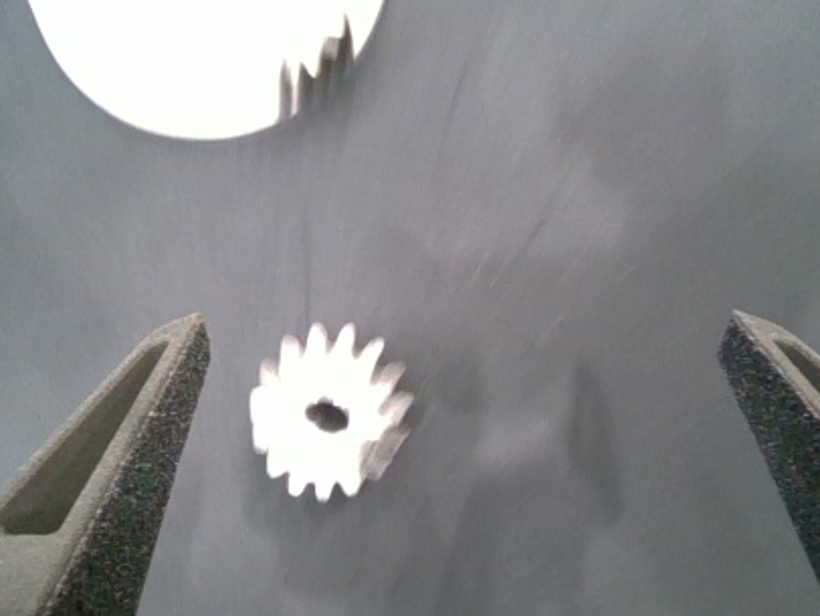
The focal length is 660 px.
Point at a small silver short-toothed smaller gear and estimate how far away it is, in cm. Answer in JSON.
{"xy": [330, 406], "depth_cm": 21.1}
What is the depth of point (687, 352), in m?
0.230
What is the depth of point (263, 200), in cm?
23.4
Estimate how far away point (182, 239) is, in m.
0.236
